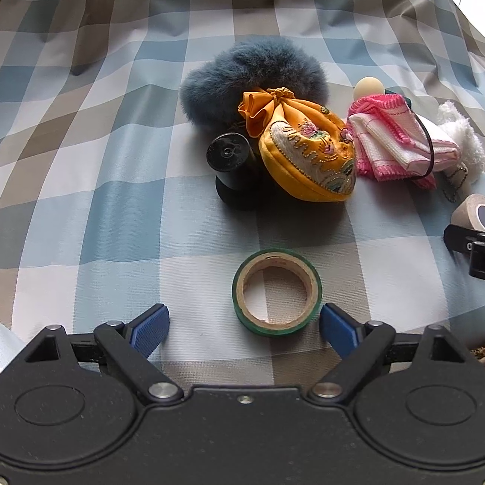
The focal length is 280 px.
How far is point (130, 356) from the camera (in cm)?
7.2
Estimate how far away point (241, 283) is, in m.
0.145
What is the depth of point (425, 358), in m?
0.065
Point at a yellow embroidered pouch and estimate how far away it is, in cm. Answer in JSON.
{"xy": [304, 143], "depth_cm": 13.6}
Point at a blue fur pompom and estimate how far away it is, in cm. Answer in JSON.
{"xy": [265, 63], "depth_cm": 15.4}
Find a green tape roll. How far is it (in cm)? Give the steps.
Position in the image: (272, 258)
Endpoints: (233, 300), (320, 283)
Size in the image = sqrt((320 - 233)^2 + (300 - 283)^2) = 89 px
True size: about 4.6 cm
Depth = focal length * true size / size in the image = 280 * 4.6 / 89 = 14.5 cm
